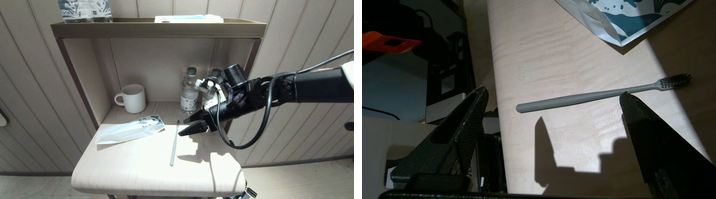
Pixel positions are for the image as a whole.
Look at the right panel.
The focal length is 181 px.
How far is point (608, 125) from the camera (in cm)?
18.1
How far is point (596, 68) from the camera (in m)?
0.20
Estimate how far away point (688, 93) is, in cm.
16.3
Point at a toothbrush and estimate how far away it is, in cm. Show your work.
Location: (589, 97)
Edge pixels: (517, 111), (691, 79)
Size in pixels = √((691 − 517)² + (111 − 79)²) = 177 px
True size ≈ 17.7 cm
Distance = focal length × true size ÷ size in pixels = 181 × 17.7 ÷ 177 = 18.1 cm
